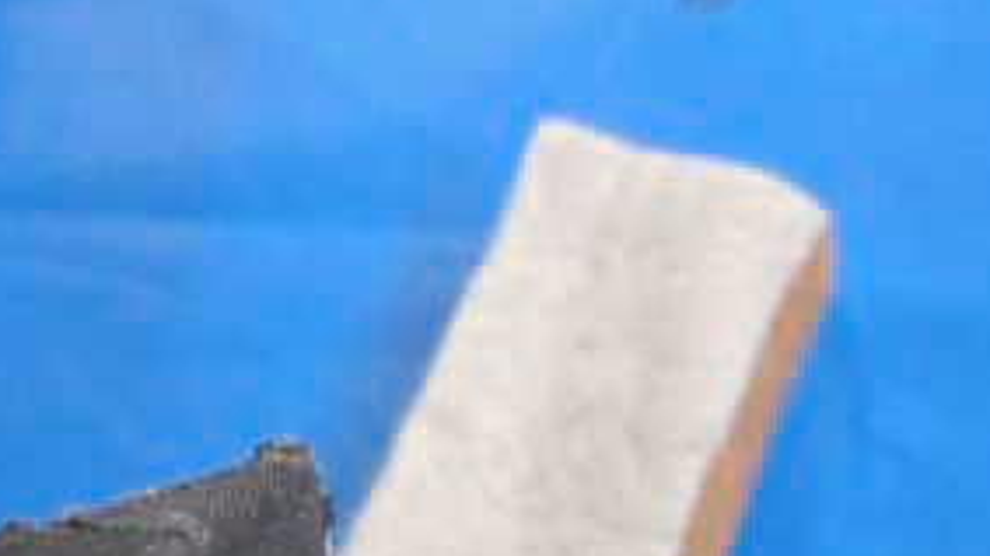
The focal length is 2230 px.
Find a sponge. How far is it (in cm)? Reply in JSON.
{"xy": [582, 435], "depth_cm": 36.4}
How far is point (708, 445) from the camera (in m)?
0.362
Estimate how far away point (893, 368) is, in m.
0.401
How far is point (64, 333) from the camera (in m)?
0.412
